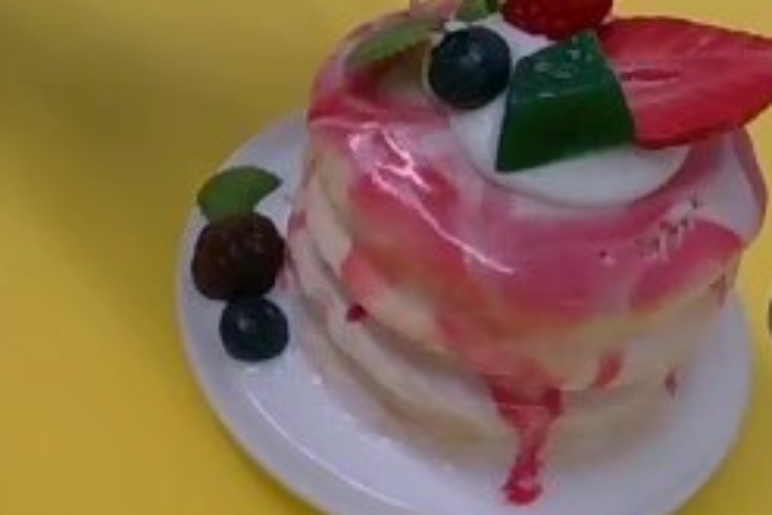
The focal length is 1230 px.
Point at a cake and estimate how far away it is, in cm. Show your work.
Location: (526, 216)
Opposite edges: (307, 123), (724, 306)
Apparent span = sqrt((724 - 307)**2 + (306 - 123)**2) = 455 px
Real span ~ 8.2 cm
Depth = focal length * real span / apparent span = 1230 * 8.2 / 455 = 22.2 cm
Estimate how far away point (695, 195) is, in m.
0.210
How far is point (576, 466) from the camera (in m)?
0.238
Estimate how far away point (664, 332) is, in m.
0.213
